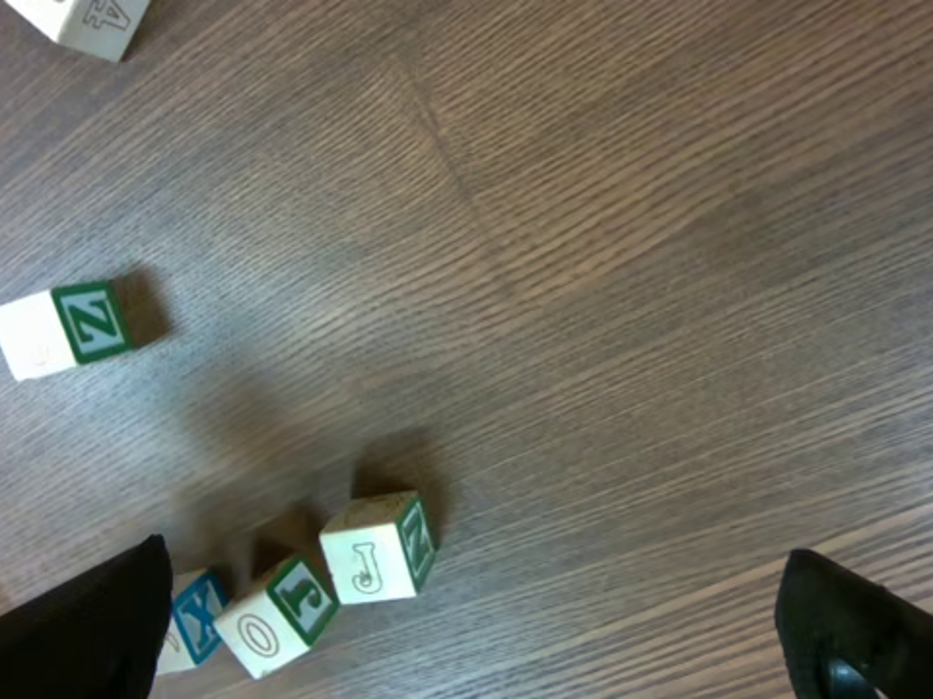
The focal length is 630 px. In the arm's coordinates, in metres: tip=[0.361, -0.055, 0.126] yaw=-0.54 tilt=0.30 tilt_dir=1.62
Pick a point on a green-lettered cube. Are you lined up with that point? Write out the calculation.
Green-lettered cube: pixel (59, 329)
Going straight down, the gripper lands at: (540, 377)
Offset right in the image ≈ -0.172 m
Offset up in the image ≈ 0.016 m
Image right, in the arm's axes = (cos(yaw), sin(yaw)) = (cos(-0.54), sin(-0.54)) = (0.858, -0.514)
Image up, in the arm's axes = (-sin(yaw), cos(yaw)) = (0.514, 0.858)
Move = offset right × image right + offset up × image up = -0.172 × (0.858, -0.514) + 0.016 × (0.514, 0.858) = (-0.139, 0.102) m
Target = tip + move = (0.361, -0.055) + (-0.139, 0.102) = (0.222, 0.047) m
Length of the move = √((-0.139)² + 0.102²) = 0.172 m
Lined up (within 0.02 m)? 0.172 ≥ 0.02, so no
